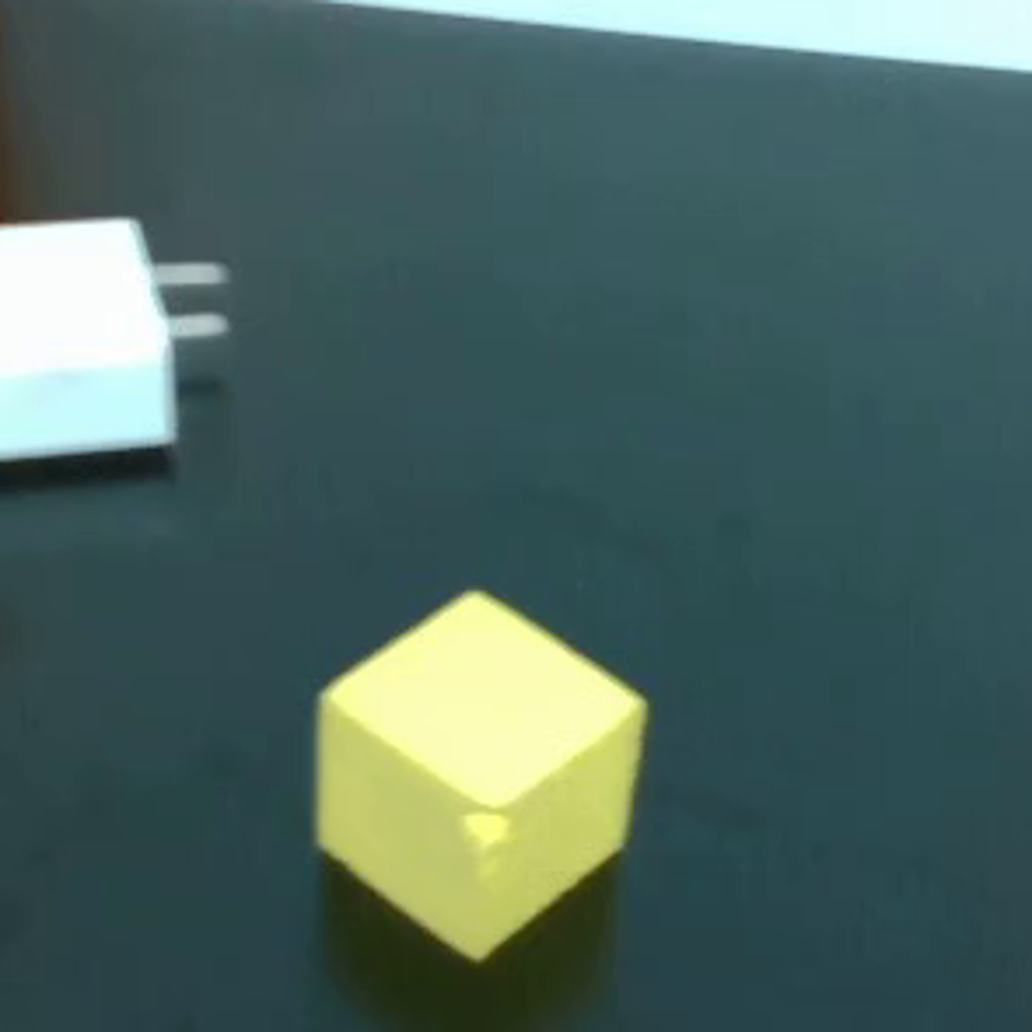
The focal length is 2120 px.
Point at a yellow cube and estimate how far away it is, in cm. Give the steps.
Location: (477, 746)
Edge pixels: (379, 894), (564, 647)
Apparent span = sqrt((564 - 379)^2 + (894 - 647)^2) = 309 px
Real span: about 5.1 cm
Depth = focal length * real span / apparent span = 2120 * 5.1 / 309 = 35.0 cm
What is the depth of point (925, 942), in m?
0.364
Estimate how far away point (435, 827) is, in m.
0.335
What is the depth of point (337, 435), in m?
0.448
